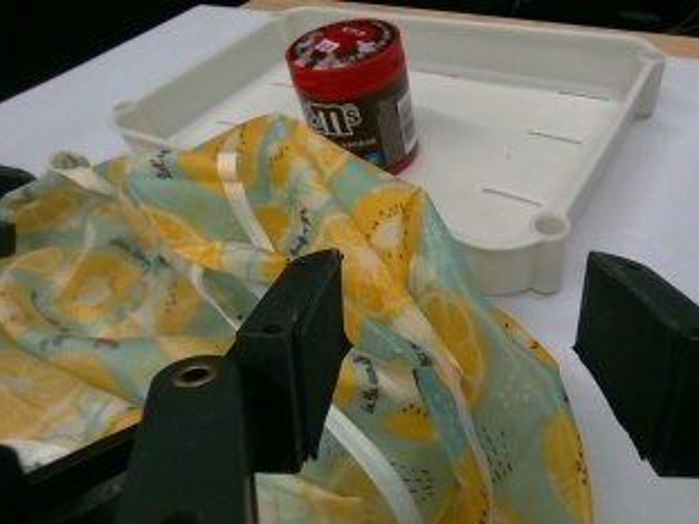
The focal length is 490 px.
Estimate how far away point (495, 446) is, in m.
0.152
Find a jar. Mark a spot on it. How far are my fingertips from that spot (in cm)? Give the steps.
Where the fingertips would meet: pixel (458, 298), depth: about 11.2 cm
Jar: pixel (353, 91), depth: about 25.3 cm
Ahead = object depth - fingertip depth = 25.3 - 11.2 = 14.1 cm
Right of the fingertips: about -4.3 cm
Down from the fingertips: about -9.9 cm
Total distance = sqrt(ahead^2 + right^2 + down^2) = sqrt(14.1^2 + (-4.3)^2 + (-9.9)^2) = 17.8 cm
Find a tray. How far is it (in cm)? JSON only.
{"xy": [574, 102], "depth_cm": 32.9}
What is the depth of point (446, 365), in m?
0.140
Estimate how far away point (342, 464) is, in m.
0.154
